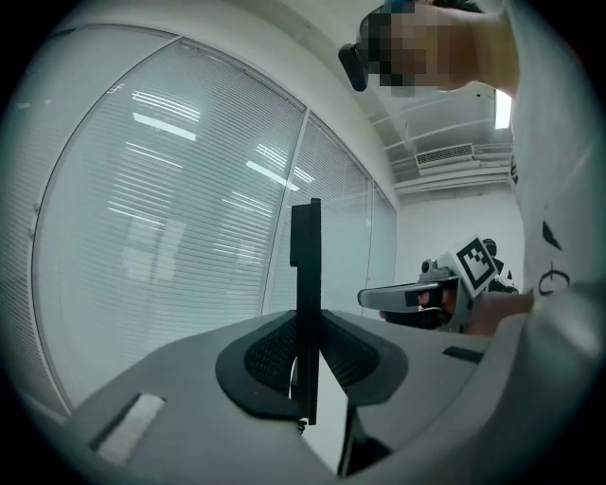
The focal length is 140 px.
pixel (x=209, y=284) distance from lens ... 51 centimeters.
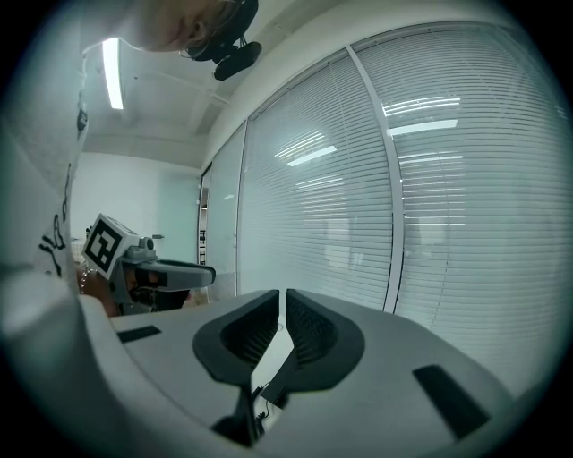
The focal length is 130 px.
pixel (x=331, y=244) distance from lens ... 56 centimeters.
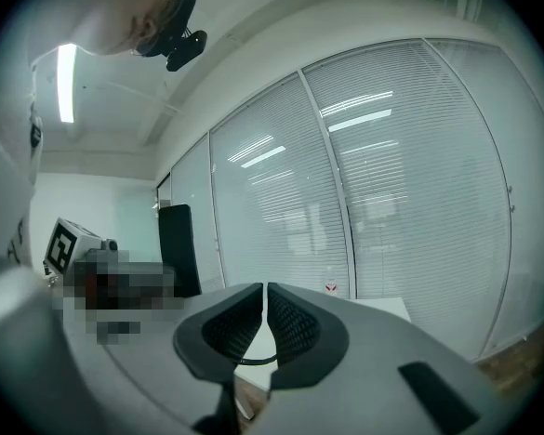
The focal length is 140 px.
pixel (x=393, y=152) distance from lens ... 57 centimeters.
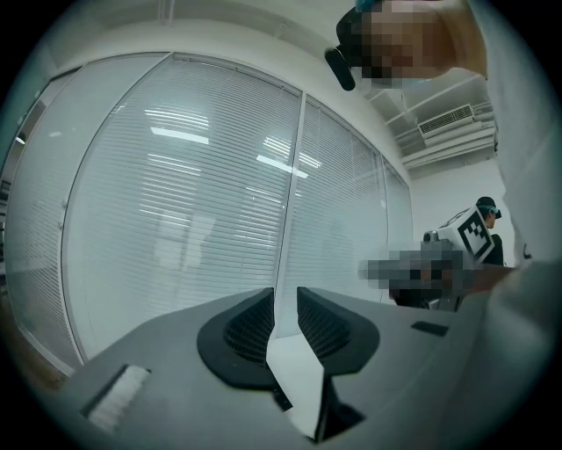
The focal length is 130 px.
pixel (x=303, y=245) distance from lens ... 68 centimeters.
